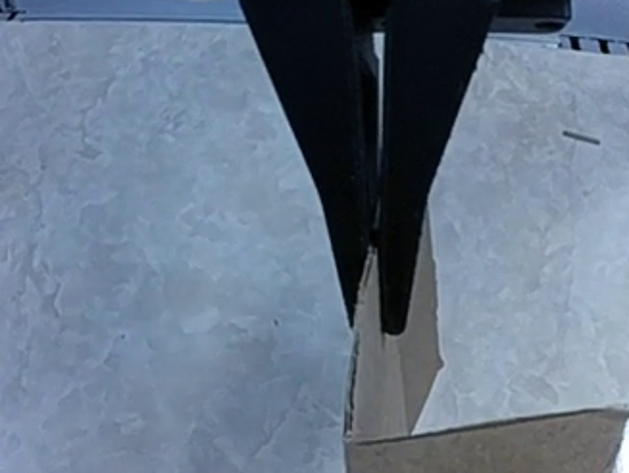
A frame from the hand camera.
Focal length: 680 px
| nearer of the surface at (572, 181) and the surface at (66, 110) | the surface at (572, 181) |
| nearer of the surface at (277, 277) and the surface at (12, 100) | the surface at (277, 277) |
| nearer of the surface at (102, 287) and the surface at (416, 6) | the surface at (416, 6) |
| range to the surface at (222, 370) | 405 mm |
